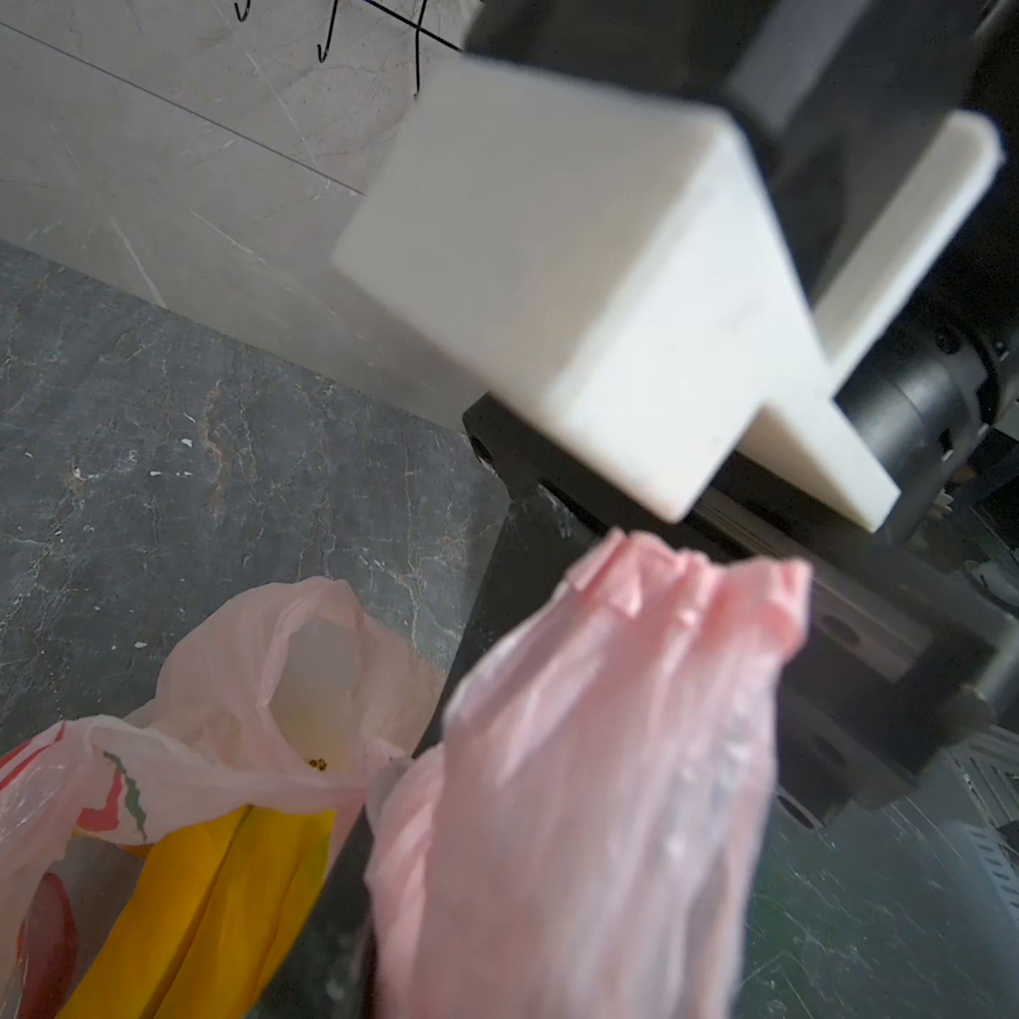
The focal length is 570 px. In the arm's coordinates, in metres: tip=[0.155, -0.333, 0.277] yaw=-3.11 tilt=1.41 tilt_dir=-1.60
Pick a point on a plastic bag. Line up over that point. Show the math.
Plastic bag: at (570, 833)
Going straight down, the gripper lands at: (458, 808)
Offset right in the image ≈ -0.001 m
Offset up in the image ≈ -0.018 m
Image right, in the arm's axes = (cos(yaw), sin(yaw)) = (cos(-3.11), sin(-3.11)) = (-1.000, -0.032)
Image up, in the arm's axes = (-sin(yaw), cos(yaw)) = (0.032, -1.000)
Move = offset right × image right + offset up × image up = -0.001 × (-1.000, -0.032) + (-0.018) × (0.032, -1.000) = (0.000, 0.018) m
Goal = tip + move = (0.155, -0.333) + (0.000, 0.018) = (0.155, -0.315) m
Length of the move = √(0.000² + 0.018²) = 0.018 m
Lined up before moving (within 0.02 m)? 0.018 < 0.02, so yes
